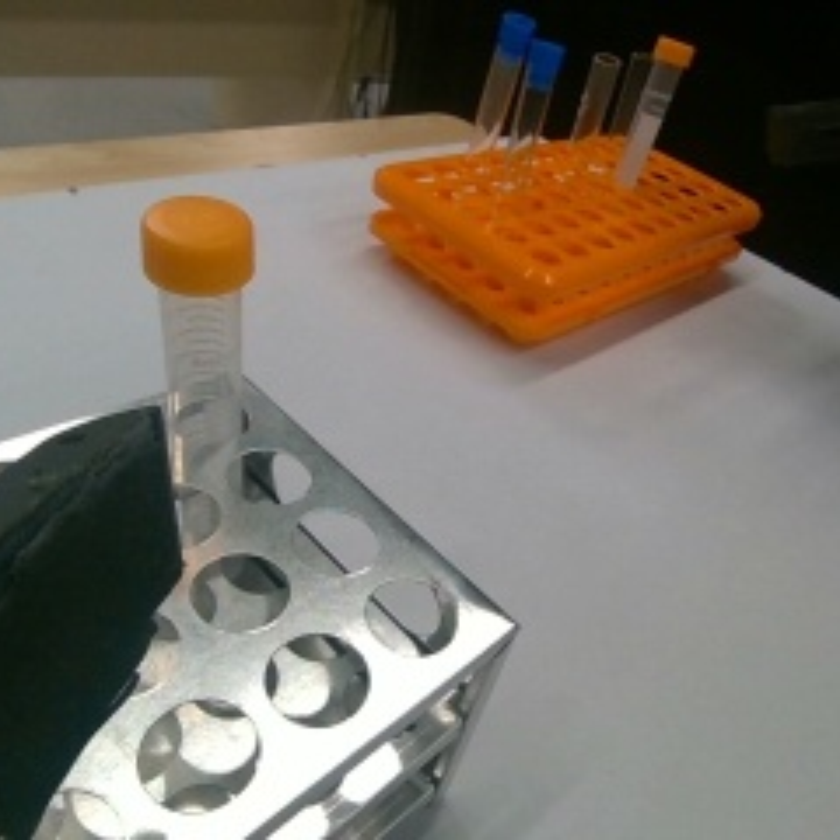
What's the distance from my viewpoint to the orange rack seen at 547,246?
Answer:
37.0 cm
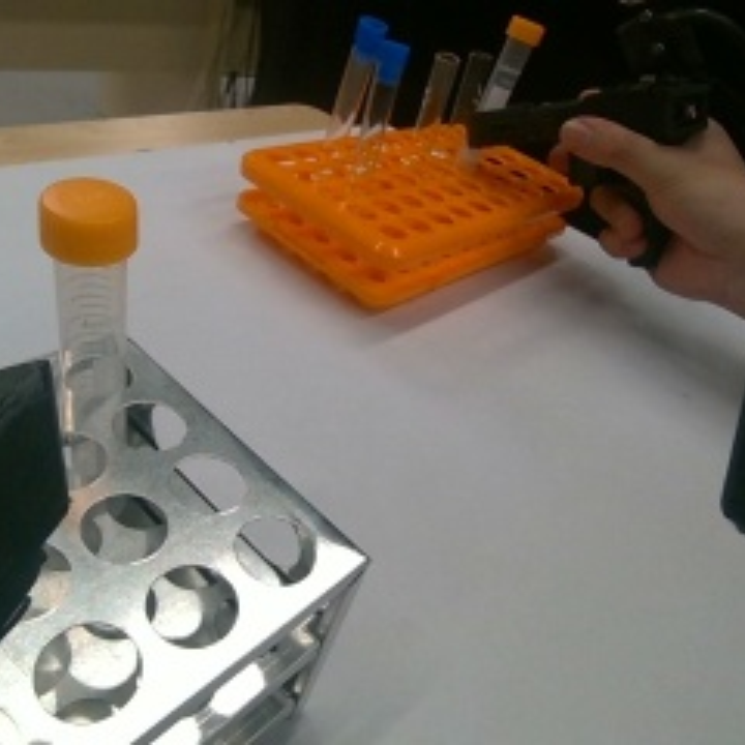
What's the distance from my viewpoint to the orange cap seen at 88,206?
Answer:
14.4 cm
